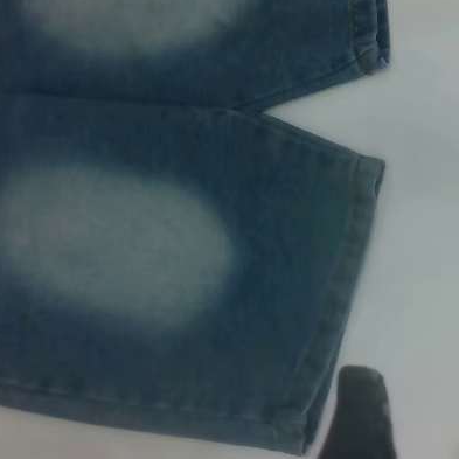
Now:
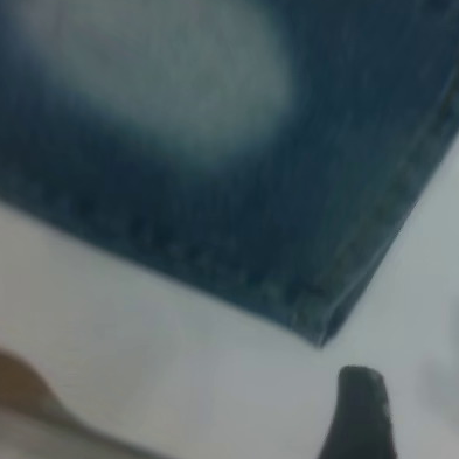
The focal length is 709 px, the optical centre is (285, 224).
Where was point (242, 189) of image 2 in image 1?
[207, 337]
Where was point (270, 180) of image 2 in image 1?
[229, 324]
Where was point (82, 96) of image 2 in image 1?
[60, 296]
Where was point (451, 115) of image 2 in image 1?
[358, 238]
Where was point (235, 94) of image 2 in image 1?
[186, 263]
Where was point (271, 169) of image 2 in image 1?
[228, 315]
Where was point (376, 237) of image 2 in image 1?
[326, 347]
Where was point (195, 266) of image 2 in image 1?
[180, 414]
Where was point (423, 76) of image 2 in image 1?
[329, 215]
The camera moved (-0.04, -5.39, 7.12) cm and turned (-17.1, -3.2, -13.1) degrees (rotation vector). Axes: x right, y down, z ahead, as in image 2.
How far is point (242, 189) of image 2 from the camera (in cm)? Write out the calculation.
Same point in image 1: (207, 337)
Lens distortion: small
Without the rotation = (207, 337) rotated by (17.1, 3.2, 13.1) degrees = (248, 109)
Shift in y = 109 - 189 = -80 px
Pixels from centre = 109 - 224 = -115 px
Depth = (focal length · move down - pixels from centre · move ahead) / shift = (709 · (-5.39) - (-115) · 7.12) / (-80) = (-3821.51 - (-818.8)) / (-80) = -3002.71 / (-80) = 37.5 cm
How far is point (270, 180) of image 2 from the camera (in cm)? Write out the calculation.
Same point in image 1: (229, 324)
Lens distortion: small
Without the rotation = (229, 324) rotated by (17.1, 3.2, 13.1) degrees = (272, 102)
Shift in y = 102 - 180 = -78 px
Pixels from centre = 102 - 224 = -122 px
Depth = (focal length · move down - pixels from centre · move ahead) / shift = (709 · (-5.39) - (-122) · 7.12) / (-78) = (-3821.51 - (-868.64)) / (-78) = -2952.87 / (-78) = 37.9 cm
